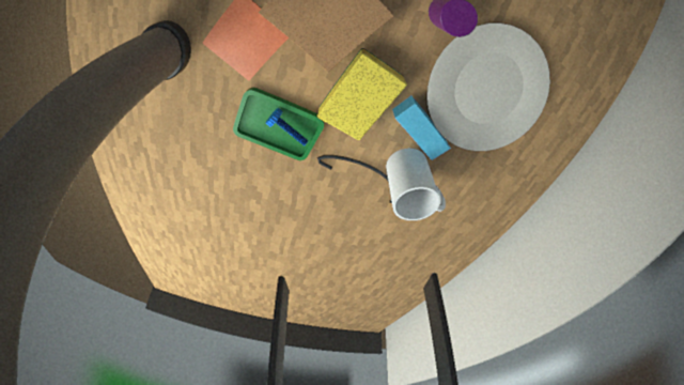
Prompt: From where the camera sits, does the sponge at (361, 94) lie nearer than the cylinder at (453, 16)?
1. Yes
2. No
Response: 2

Prompt: Find the distance between the mug at (408, 178) and the camera.
1. 375 mm
2. 799 mm
Response: 1

Prompt: What is the depth value of the box at (327, 25)?
1. 575 mm
2. 1245 mm
3. 2697 mm
4. 265 mm
Response: 4

Prompt: Between the bolt at (285, 126) and pixel (423, 360), which is further from where the shot was taken?
1. the bolt at (285, 126)
2. pixel (423, 360)
Response: 2

Prompt: Distance of pixel (289, 330) from the lens?
1. 995 mm
2. 471 mm
Response: 1

Prompt: depth from camera for the tile at (244, 37)
1. 525 mm
2. 297 mm
3. 168 mm
4. 95 mm
Response: 2

